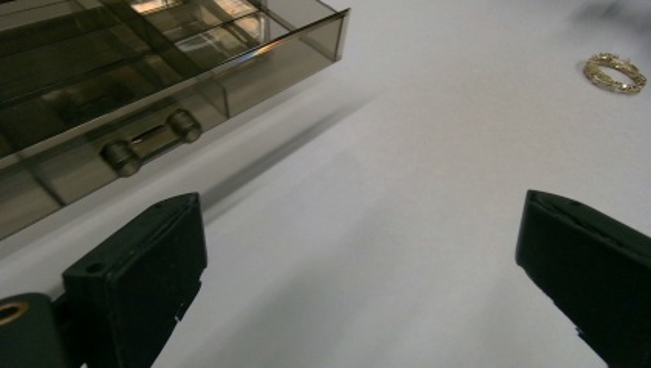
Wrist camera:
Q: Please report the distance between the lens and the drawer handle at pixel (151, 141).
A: roughly 12.3 centimetres
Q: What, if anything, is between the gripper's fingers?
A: The gripper is open and isn't holding anything.
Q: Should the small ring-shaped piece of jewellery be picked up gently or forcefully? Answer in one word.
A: Gently
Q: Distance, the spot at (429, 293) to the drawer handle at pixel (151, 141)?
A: roughly 13.0 centimetres
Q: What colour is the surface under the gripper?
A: The surface is a pale whitish grey.
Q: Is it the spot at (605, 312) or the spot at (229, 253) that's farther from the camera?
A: the spot at (229, 253)
